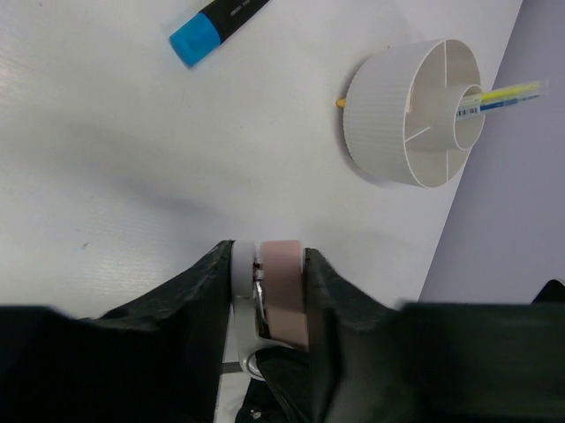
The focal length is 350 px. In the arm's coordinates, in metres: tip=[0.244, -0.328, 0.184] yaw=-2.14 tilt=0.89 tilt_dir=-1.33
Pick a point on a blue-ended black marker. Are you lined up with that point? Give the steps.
Blue-ended black marker: at (222, 17)
Going straight down, the gripper lands at: (268, 253)
Error right in the picture ≈ 0.071 m (measured in the arm's xy plane; from this camera angle, the point appears left of the landing spot)
Error up in the picture ≈ 0.130 m
Picture right, in the arm's axes = (cos(yaw), sin(yaw)) = (cos(-2.14), sin(-2.14)) = (-0.539, -0.842)
Picture up, in the arm's axes = (-sin(yaw), cos(yaw)) = (0.842, -0.539)
Move = error right × picture right + error up × picture up = 0.071 × (-0.539, -0.842) + 0.130 × (0.842, -0.539) = (0.071, -0.130) m
New position = tip + move = (0.244, -0.328) + (0.071, -0.130) = (0.315, -0.458) m
Length of the move = √(0.071² + (-0.130)²) = 0.148 m
Lined up (within 0.02 m)? 0.148 ≥ 0.02, so no
